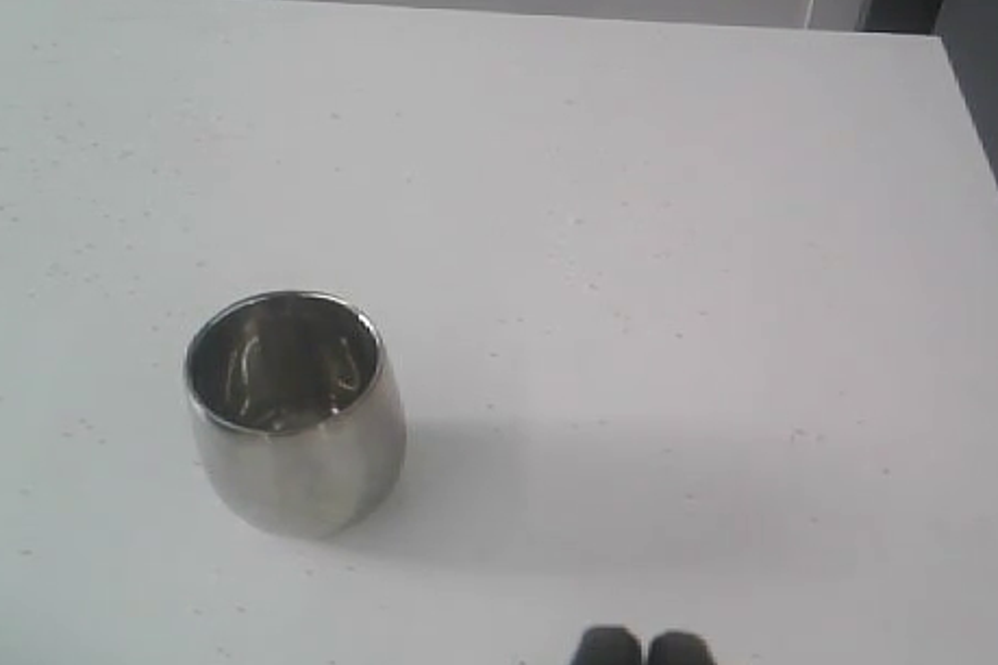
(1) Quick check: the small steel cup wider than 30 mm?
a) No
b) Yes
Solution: b) Yes
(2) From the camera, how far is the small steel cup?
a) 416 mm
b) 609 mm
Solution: a) 416 mm
